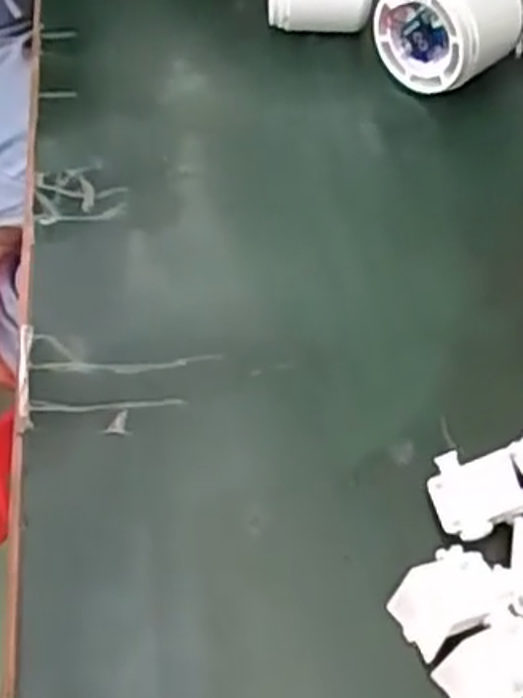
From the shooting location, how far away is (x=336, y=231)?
1.391 ft

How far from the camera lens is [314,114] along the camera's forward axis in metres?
0.46

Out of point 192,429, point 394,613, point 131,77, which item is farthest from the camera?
point 131,77

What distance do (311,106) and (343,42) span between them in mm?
59

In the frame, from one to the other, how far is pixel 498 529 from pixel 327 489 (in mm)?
58

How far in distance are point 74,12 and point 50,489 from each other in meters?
0.28

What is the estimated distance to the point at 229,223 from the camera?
0.42 m

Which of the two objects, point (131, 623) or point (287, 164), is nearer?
point (131, 623)

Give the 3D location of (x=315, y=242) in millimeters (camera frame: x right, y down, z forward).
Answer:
(24, -47, 421)

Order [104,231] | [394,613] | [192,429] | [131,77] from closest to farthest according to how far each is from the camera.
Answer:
[394,613]
[192,429]
[104,231]
[131,77]

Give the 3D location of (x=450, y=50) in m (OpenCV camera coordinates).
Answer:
(0.090, -0.143, 0.446)

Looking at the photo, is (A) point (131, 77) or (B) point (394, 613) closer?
(B) point (394, 613)

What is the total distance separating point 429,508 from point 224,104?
0.24m

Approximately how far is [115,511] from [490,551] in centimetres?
12.1

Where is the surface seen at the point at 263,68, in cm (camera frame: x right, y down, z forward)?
(0.1, -14.6, 49.0)

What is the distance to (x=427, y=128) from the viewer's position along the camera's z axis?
45.8 cm

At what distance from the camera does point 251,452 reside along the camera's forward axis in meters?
0.34

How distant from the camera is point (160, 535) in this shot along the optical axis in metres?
0.32

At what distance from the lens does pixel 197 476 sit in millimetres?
329

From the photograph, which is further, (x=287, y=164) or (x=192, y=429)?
(x=287, y=164)

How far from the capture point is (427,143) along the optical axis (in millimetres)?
453

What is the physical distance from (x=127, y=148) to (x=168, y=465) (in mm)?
168

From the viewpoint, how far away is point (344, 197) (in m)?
0.43
